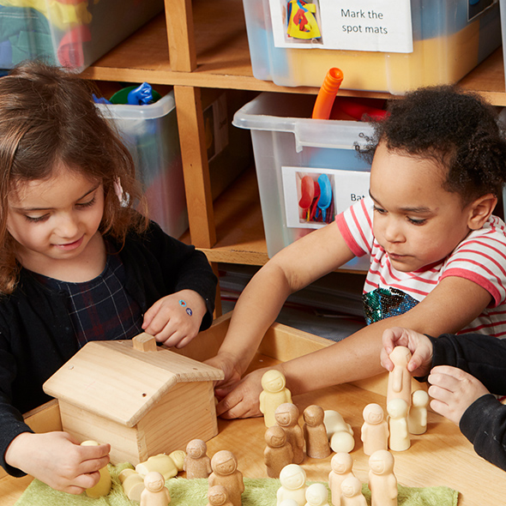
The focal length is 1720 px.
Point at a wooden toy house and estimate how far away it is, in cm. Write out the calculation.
Location: (135, 397)
Edges: (44, 387), (214, 407)
Apparent size = √((214 − 44)² + (407 − 387)²) = 171 px
True size ≈ 18.8 cm
Distance = focal length × true size / apparent size = 1720 × 18.8 / 171 = 189.1 cm
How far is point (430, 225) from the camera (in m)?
2.092
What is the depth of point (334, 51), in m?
2.385
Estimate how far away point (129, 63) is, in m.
2.527
